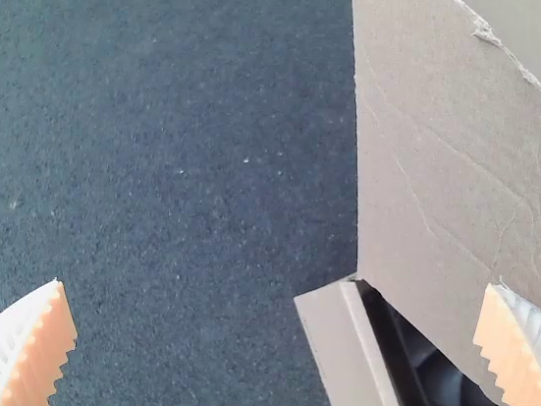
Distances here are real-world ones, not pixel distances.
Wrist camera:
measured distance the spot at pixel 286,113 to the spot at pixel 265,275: 9.0 cm.
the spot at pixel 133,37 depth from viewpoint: 29.4 cm.
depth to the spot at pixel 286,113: 29.9 cm.
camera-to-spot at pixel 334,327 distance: 21.4 cm.
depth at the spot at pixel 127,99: 28.5 cm.
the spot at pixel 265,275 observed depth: 27.5 cm.
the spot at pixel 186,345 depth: 26.0 cm.
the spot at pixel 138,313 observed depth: 26.0 cm.
